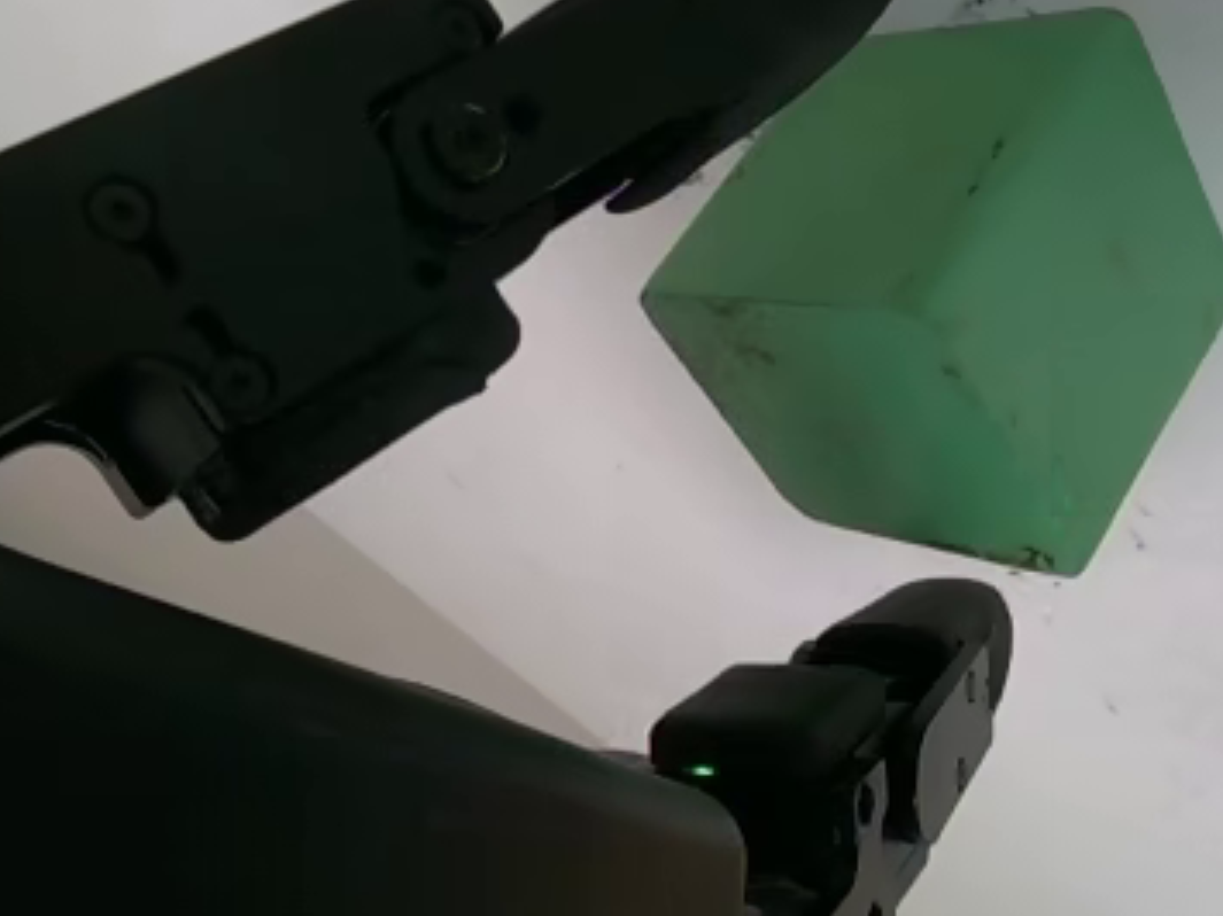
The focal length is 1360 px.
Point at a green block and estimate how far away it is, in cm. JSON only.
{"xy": [956, 287], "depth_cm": 14.1}
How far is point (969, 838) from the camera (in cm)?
47.9
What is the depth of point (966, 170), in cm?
14.9
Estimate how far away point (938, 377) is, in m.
0.146
